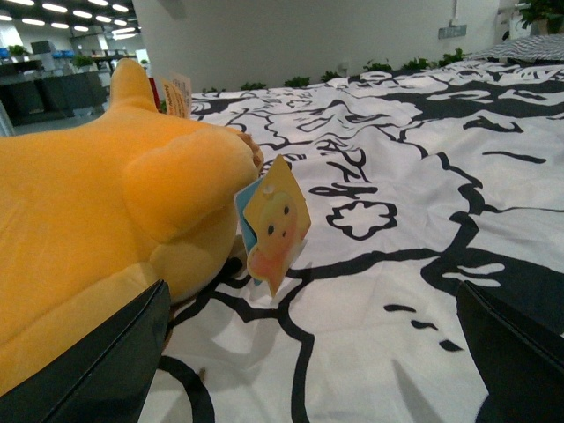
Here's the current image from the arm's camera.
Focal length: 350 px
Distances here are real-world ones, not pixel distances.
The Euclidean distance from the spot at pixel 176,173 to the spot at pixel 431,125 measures 49.7 cm.
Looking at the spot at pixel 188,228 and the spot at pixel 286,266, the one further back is the spot at pixel 286,266.
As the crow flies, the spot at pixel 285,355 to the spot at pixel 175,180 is 10.4 cm.
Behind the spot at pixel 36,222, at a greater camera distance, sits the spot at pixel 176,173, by 2.9 cm.
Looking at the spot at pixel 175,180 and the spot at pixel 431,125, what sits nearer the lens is the spot at pixel 175,180.
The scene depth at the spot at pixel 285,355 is 17.9 cm.
